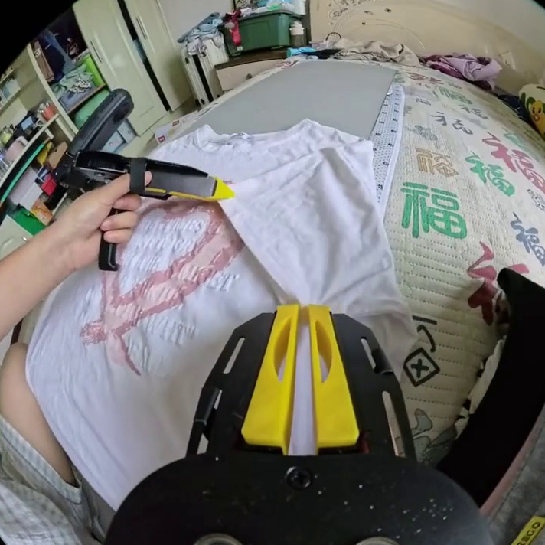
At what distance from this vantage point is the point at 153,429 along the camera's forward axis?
159 millimetres

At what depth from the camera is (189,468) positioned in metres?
0.039

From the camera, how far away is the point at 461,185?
236mm

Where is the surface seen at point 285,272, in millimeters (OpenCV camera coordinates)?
(12, -1, 202)

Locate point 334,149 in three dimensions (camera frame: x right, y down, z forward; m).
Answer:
(0.084, -0.185, 0.288)

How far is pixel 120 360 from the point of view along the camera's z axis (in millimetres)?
202

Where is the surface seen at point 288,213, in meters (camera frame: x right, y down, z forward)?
(0.017, -0.066, 0.238)

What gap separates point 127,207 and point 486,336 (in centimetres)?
42.4

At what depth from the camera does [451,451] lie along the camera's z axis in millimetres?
86

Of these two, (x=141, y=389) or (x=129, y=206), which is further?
(x=129, y=206)

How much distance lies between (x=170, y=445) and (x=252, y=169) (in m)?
0.353

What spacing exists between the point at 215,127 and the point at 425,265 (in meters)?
0.506

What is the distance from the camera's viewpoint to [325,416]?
55mm

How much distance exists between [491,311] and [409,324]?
11.9 cm

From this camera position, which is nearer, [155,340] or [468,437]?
[468,437]

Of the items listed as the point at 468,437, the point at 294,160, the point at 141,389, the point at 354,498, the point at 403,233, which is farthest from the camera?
the point at 294,160

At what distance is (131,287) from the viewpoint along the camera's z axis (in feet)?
0.814

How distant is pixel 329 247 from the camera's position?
202mm

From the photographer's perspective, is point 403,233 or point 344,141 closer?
point 403,233

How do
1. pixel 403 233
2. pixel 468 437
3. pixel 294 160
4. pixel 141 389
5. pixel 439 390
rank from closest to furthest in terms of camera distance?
pixel 468 437 → pixel 439 390 → pixel 141 389 → pixel 403 233 → pixel 294 160

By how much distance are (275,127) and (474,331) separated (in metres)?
0.449

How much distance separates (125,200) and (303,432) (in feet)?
0.988

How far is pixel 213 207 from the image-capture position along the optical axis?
0.280 m
